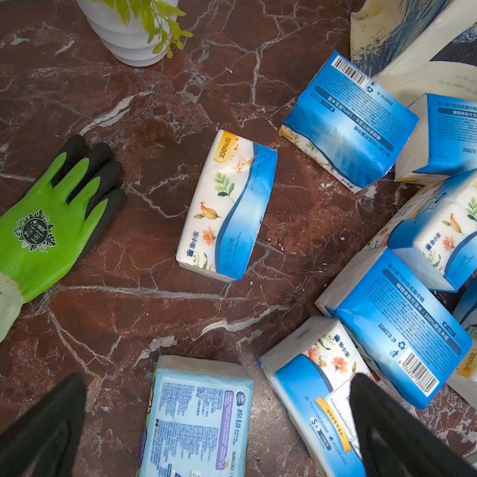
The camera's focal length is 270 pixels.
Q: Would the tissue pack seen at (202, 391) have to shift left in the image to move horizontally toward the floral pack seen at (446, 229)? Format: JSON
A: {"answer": "no"}
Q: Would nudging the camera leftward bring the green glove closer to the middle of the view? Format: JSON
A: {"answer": "yes"}
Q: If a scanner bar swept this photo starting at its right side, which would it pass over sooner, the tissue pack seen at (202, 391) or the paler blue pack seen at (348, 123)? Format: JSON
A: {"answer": "the paler blue pack"}
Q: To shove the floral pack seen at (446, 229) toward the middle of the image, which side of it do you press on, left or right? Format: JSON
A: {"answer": "right"}
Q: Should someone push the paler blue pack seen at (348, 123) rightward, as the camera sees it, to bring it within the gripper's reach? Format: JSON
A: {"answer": "no"}
